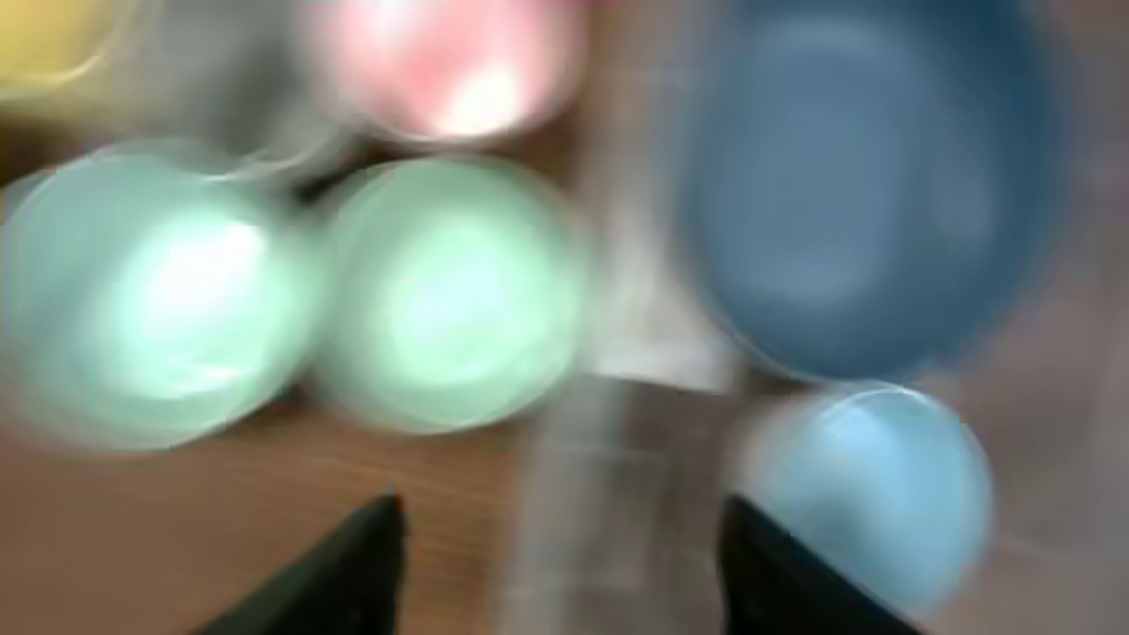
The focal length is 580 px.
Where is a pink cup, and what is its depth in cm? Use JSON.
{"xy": [456, 62], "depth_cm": 22.8}
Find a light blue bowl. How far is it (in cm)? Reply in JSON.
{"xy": [874, 485], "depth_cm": 33.3}
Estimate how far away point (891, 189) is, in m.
0.316
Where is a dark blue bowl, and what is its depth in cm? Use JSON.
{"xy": [865, 177], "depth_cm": 31.7}
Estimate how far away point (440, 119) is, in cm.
22.3
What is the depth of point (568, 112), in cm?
30.3
